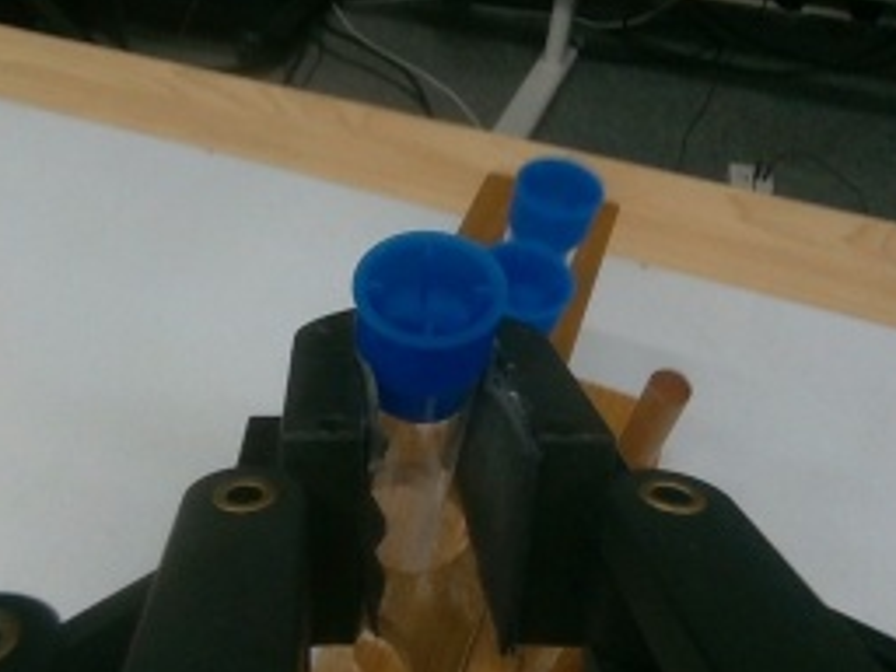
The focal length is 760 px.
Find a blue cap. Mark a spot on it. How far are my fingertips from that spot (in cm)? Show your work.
Where the fingertips would meet: pixel (398, 383), depth ≈ 11.2 cm
Blue cap: pixel (558, 190), depth ≈ 14.1 cm
Forward = object depth - fingertip depth = 14.1 - 11.2 = 2.9 cm
Right of the fingertips ≈ 3.2 cm
Down from the fingertips ≈ -3.4 cm
Distance = √(forward² + right² + down²) = √(2.9² + 3.2² + (-3.4)²) = 5.5 cm
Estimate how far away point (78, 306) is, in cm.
29.3
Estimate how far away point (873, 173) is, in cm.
138.1
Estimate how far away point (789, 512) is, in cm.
22.9
